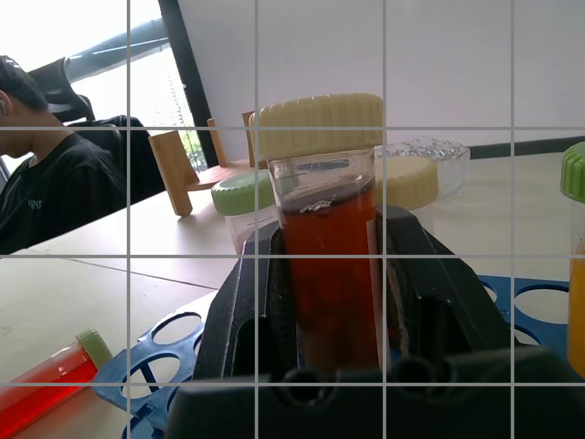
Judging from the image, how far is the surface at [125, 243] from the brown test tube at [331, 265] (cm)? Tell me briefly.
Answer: Around 48.4 centimeters.
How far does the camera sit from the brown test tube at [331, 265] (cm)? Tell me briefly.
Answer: 8.4 centimeters or so.
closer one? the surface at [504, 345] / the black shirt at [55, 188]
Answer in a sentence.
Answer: The surface at [504, 345] is in front.
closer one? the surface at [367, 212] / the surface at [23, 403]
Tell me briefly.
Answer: The surface at [367, 212], by the look of it.
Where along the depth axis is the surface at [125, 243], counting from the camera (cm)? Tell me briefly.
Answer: About 50.5 centimeters.
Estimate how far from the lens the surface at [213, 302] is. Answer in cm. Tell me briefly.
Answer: 7.1 centimeters.
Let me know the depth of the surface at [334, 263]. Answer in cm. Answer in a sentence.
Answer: The camera is 8.4 centimeters from the surface at [334, 263].
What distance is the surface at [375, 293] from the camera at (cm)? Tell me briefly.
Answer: About 8.9 centimeters from the camera.
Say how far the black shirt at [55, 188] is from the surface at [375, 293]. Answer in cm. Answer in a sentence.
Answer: It's about 99.3 centimeters.
